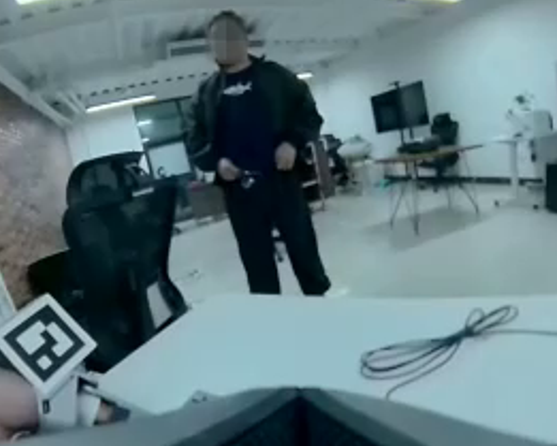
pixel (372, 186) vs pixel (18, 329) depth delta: 5.18 meters
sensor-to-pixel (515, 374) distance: 0.27 meters
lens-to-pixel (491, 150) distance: 3.73 meters
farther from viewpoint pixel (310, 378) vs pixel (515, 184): Pixel (515, 184)
